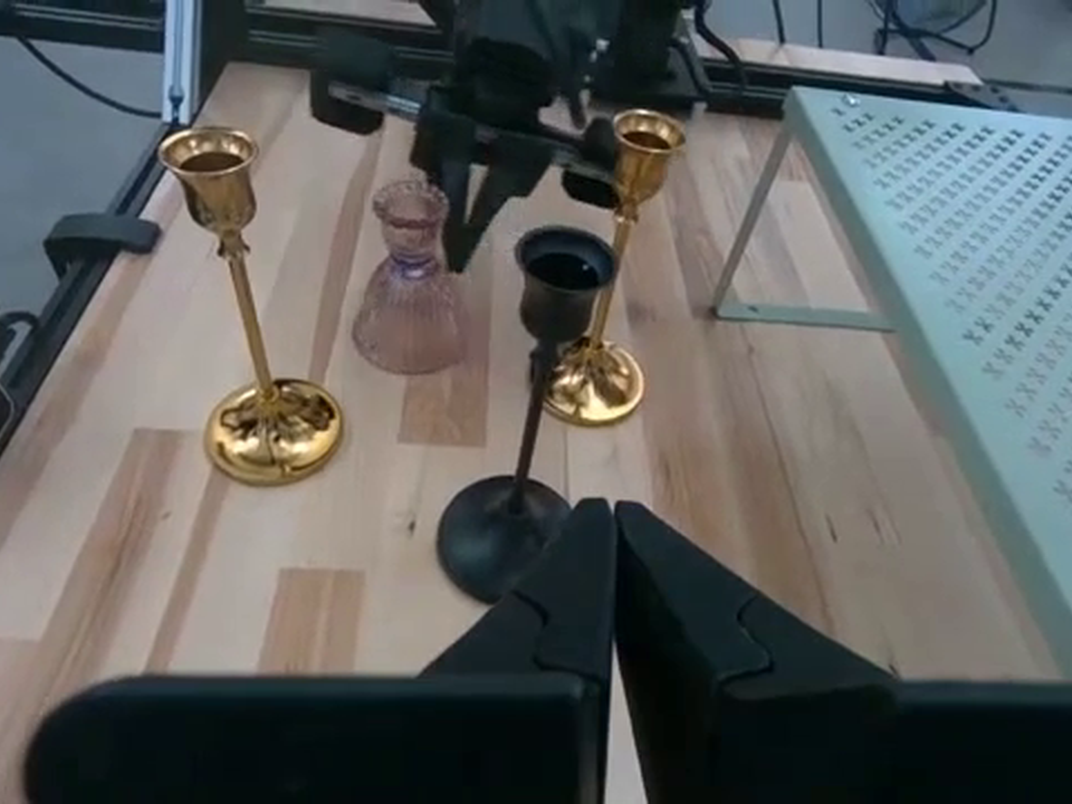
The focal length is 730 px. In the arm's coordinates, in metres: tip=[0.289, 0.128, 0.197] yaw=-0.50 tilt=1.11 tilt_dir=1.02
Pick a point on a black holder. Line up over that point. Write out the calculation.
Black holder: pixel (505, 514)
Spot straight below the gripper: below the picture
Gap right in the picture ~ -0.008 m
Gap up in the picture ~ 0.133 m
Picture right, in the arm's axes = (cos(yaw), sin(yaw)) = (cos(-0.50), sin(-0.50)) = (0.878, -0.479)
Picture up, in the arm's axes = (-sin(yaw), cos(yaw)) = (0.479, 0.878)
Move = gap right * picture right + gap up * picture up = -0.008 * (0.878, -0.479) + 0.133 * (0.479, 0.878) = (0.057, 0.121) m
New position = tip + move = (0.289, 0.128) + (0.057, 0.121) = (0.346, 0.249) m
Length of the move = sqrt(0.057**2 + 0.121**2) = 0.134 m
Lined up already (within 0.02 m)? 0.134 >= 0.02, so no
